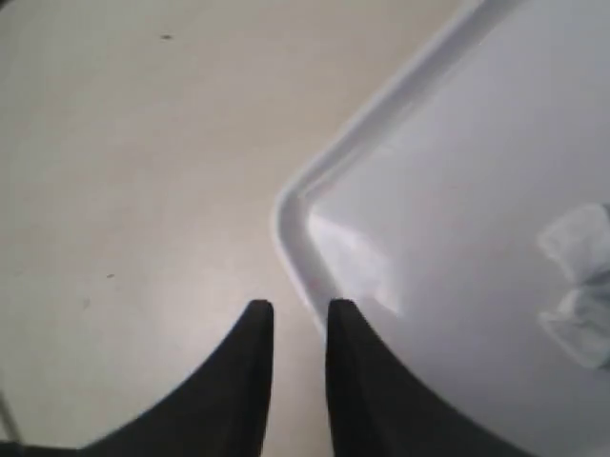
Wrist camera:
In the depth comparison of point (x=95, y=77) and the white tray at (x=286, y=205), the closer one is the white tray at (x=286, y=205).
The distance from the camera to point (x=563, y=402) is 190 mm.
In terms of distance to the camera, between point (x=250, y=50) and point (x=538, y=29) the larger belongs to point (x=250, y=50).
The distance between the lens and point (x=283, y=218) is 285 mm.
How much farther point (x=529, y=129) is than point (x=362, y=325) from the camera: 110 mm.
Taking depth into account, point (x=95, y=77) and point (x=538, y=29) are 402 mm apart.
